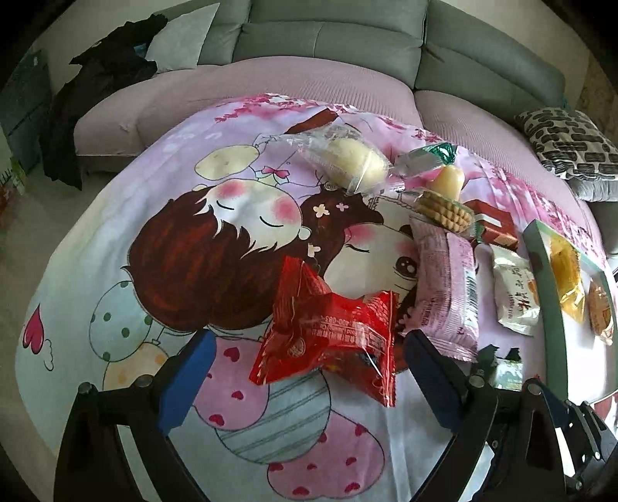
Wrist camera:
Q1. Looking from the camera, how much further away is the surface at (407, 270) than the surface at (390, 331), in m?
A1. ~0.040 m.

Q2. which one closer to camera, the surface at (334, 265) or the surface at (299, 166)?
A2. The surface at (334, 265).

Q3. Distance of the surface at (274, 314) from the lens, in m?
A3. ~0.115 m.

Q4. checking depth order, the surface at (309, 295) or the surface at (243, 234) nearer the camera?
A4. The surface at (309, 295).

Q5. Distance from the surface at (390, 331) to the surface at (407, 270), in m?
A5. ~0.060 m.

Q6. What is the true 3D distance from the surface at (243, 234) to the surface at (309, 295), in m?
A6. ~0.091 m.

